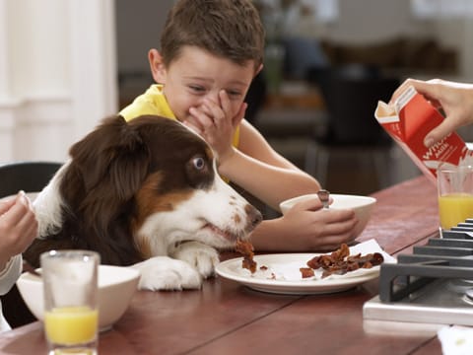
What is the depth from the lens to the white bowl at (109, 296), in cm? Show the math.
Edges: (16, 281), (135, 291)
Real size across the line of sight ≈ 15.3 cm
Size in the image = sqrt((135 - 16)^2 + (291 - 281)^2) = 119 px
Focal length ≈ 1610 px
Depth = focal length * real size / size in the image = 1610 * 15.3 / 119 = 207.0 cm
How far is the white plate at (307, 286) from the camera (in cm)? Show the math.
Edges: (216, 274), (379, 274)
Real size across the line of sight ≈ 22.9 cm
Size in the image = 379 - 216 = 163 px
Depth = focal length * real size / size in the image = 1610 * 22.9 / 163 = 226.2 cm
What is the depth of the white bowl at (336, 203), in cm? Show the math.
Edges: (282, 202), (364, 229)
Real size across the line of sight ≈ 14.1 cm
Size in the image = sqrt((364 - 282)^2 + (229 - 202)^2) = 86 px
Depth = focal length * real size / size in the image = 1610 * 14.1 / 86 = 264.0 cm
